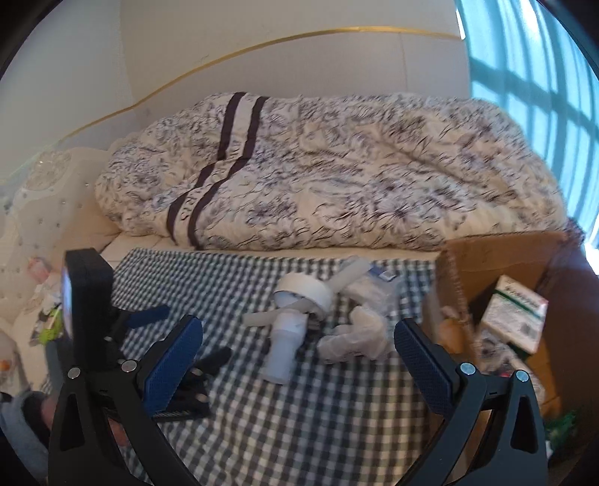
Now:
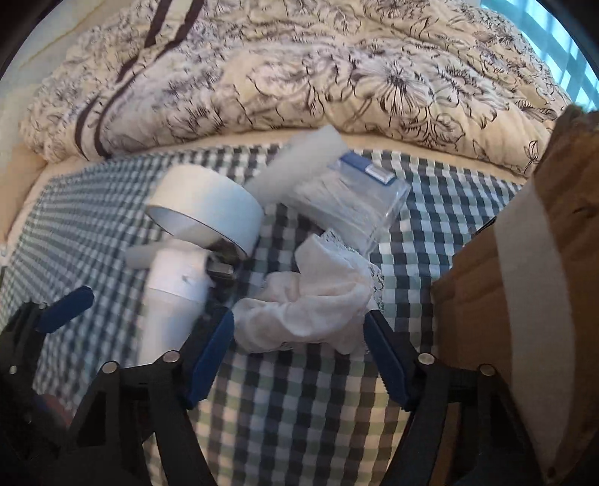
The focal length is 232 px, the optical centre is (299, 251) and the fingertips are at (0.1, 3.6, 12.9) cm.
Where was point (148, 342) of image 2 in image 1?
[277, 357]
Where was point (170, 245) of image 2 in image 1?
[285, 310]
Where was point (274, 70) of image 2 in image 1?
[330, 210]
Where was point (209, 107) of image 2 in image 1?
[291, 232]
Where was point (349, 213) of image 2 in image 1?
[373, 296]
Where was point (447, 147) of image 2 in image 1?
[433, 247]
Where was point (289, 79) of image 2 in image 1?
[339, 217]
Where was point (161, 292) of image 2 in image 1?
[285, 332]
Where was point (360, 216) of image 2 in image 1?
[379, 297]
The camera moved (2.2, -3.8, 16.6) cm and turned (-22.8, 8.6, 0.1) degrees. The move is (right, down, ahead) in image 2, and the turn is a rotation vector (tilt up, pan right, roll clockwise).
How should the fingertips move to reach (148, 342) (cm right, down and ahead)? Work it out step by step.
Match in image 1: (277, 357)
Lens distortion: too large to triangulate
Estimated depth ≈ 11.2 cm
Right of the camera ≈ -9.3 cm
Down from the camera ≈ 5.6 cm
Offset = (right, down, depth) - fingertips = (-9.3, 5.6, 11.2) - (0.1, 3.6, 12.9) = (-9.4, 2.0, -1.7) cm
Would closing now pinch that exact spot? no
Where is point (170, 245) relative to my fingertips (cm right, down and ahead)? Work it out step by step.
Match in image 1: (285, 310)
Lens distortion: too large to triangulate
Estimated depth ≈ 13.4 cm
Right of the camera ≈ -8.4 cm
Down from the camera ≈ -0.4 cm
Offset = (right, down, depth) - fingertips = (-8.4, -0.4, 13.4) - (0.1, 3.6, 12.9) = (-8.5, -4.0, 0.5) cm
Would closing now pinch that exact spot? no
